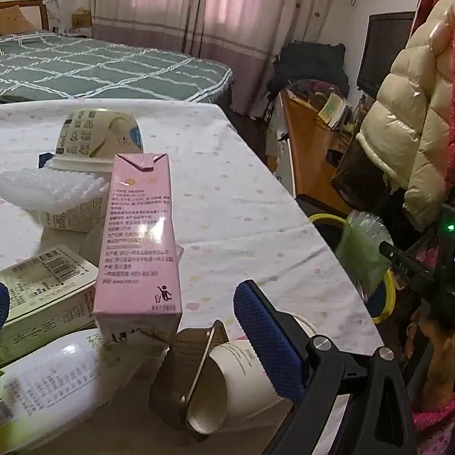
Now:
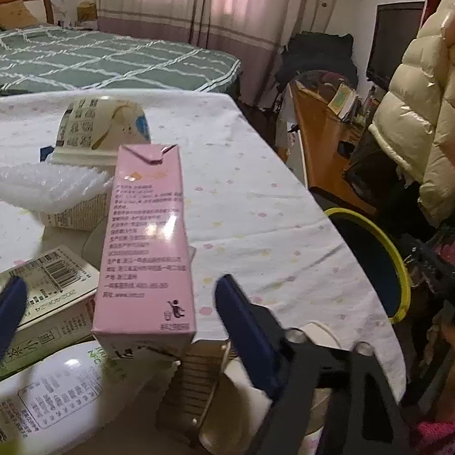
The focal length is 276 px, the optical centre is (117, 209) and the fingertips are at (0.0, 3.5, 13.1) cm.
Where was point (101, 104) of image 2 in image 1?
[98, 116]
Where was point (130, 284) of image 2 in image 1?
[126, 272]
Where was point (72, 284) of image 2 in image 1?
[72, 277]
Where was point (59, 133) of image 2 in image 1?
[59, 142]
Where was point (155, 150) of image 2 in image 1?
[147, 159]
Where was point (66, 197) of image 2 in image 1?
[67, 199]
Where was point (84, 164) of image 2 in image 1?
[82, 170]
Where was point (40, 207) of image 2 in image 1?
[44, 208]
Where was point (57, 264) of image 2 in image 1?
[57, 260]
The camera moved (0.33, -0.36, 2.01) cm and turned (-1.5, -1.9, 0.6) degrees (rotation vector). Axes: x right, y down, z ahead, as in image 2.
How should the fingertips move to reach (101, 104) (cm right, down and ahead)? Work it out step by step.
In image 1: (98, 116)
Lens distortion: small
Corrected for the turn = (98, 116) rotated by (1.5, 1.9, -0.6) degrees = (106, 108)
Shift in x = 106 - 101 = 5 px, too small to triangulate
Estimated depth ~ 19.3 cm
Right of the camera ~ -1.2 cm
Down from the camera ~ -7.7 cm
From the fingertips = (right, down, depth) - fingertips = (-1.2, -7.7, 19.3) - (0.0, 3.5, 13.1) = (-1.2, -11.2, 6.2) cm
Between the fingers? no
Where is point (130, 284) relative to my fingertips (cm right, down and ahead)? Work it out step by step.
In image 1: (126, 272)
Lens distortion: small
Corrected for the turn = (126, 272) rotated by (1.5, 1.9, -0.6) degrees = (136, 264)
Shift in y = 264 - 284 = -20 px
Pixels from centre = 264 - 209 = 55 px
Depth = (focal length * move down - pixels from centre * move ahead) / shift = (276 * (-0.36) - 55 * 2.01) / (-20) = (-99.36 - 110.55) / (-20) = -209.91 / (-20) = 10.5 cm
Right of the camera = (x - centre x) * depth / focal length = (130 - 117) * 10.5 / 276 = 0.5 cm
Down from the camera = (y - centre y) * depth / focal length = (284 - 209) * 10.5 / 276 = 2.9 cm
From the fingertips = (right, down, depth) - fingertips = (0.5, 2.9, 10.5) - (0.0, 3.5, 13.1) = (0.5, -0.6, -2.6) cm
Between the fingers? maybe
